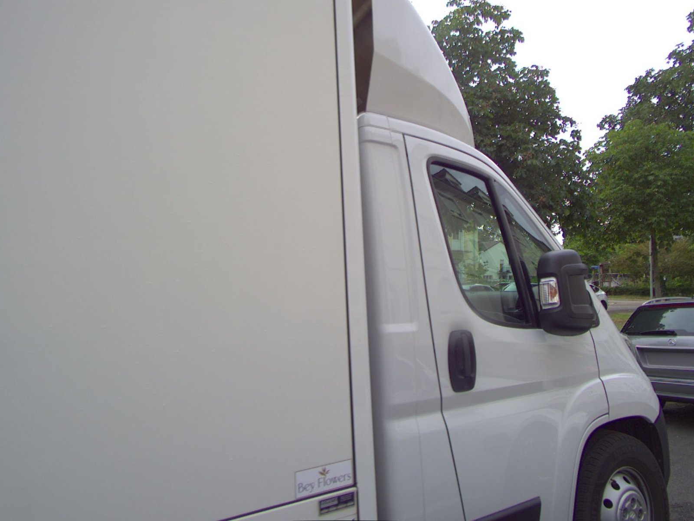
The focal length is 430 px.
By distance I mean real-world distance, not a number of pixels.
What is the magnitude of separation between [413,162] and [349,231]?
373mm

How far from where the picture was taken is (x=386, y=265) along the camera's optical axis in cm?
136

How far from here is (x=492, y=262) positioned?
5.94 ft

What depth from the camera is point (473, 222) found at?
1.68 m

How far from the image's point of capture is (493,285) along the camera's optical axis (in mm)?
2078

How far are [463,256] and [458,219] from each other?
0.47ft

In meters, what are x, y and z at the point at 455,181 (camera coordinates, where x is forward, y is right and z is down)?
(1.76, 0.45, -0.31)

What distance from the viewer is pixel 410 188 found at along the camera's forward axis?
5.54 ft

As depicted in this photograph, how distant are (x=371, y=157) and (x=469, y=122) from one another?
0.79m

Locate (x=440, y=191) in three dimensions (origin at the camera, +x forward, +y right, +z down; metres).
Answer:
(1.75, 0.38, -0.27)

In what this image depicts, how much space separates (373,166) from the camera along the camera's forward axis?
4.63 feet

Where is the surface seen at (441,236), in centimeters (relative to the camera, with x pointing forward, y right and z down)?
(169, 38, -9)

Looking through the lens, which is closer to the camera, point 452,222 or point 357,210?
point 357,210

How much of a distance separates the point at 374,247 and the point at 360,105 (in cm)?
58

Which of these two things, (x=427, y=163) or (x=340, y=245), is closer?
(x=340, y=245)

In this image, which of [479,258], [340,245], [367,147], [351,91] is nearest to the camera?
[340,245]

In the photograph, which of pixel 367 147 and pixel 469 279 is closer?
pixel 367 147

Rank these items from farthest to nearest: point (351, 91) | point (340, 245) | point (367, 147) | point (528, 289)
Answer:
point (528, 289)
point (351, 91)
point (367, 147)
point (340, 245)

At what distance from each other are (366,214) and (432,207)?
1.16 feet

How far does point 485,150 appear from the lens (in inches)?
77.4

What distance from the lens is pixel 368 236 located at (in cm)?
144

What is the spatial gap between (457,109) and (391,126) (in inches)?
23.6

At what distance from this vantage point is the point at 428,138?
1788mm
